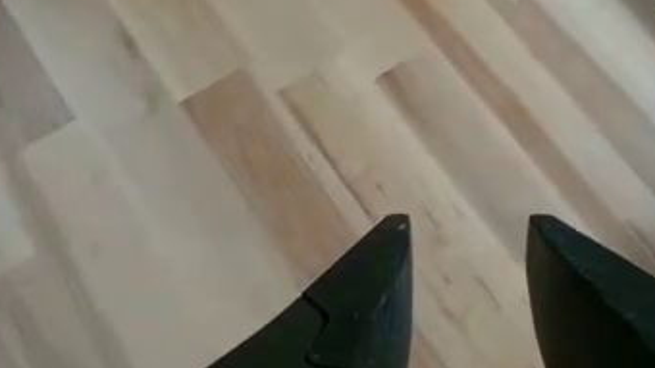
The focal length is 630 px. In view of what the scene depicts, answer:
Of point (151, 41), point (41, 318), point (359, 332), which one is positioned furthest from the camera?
point (151, 41)

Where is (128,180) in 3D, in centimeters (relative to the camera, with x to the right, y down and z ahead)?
(-9.4, -0.3, 31.5)

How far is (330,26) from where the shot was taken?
344mm

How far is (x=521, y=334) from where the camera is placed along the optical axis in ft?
0.971

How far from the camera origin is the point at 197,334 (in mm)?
294

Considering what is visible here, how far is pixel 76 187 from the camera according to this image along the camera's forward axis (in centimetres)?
31.3

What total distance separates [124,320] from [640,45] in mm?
315

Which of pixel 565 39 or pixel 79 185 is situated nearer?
pixel 79 185

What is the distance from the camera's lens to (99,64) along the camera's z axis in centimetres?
33.3

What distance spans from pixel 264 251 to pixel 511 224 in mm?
123

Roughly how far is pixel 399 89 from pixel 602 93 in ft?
0.386

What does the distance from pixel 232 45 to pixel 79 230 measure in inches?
4.64

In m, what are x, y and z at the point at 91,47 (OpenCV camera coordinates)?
(-0.120, -0.071, 0.336)

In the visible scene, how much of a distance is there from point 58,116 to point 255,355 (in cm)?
29.2

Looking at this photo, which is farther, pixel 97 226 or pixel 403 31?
pixel 403 31

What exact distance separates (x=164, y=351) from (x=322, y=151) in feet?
0.383

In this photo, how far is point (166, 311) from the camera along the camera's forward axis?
297 millimetres

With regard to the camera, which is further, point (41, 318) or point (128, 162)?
point (128, 162)

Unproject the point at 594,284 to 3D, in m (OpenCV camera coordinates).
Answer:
(0.033, 0.012, 0.074)

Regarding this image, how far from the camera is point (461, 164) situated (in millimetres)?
321

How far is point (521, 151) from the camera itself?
324 millimetres

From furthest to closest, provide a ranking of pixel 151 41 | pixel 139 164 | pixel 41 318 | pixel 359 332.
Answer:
pixel 151 41 → pixel 139 164 → pixel 41 318 → pixel 359 332

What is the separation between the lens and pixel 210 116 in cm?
32.6
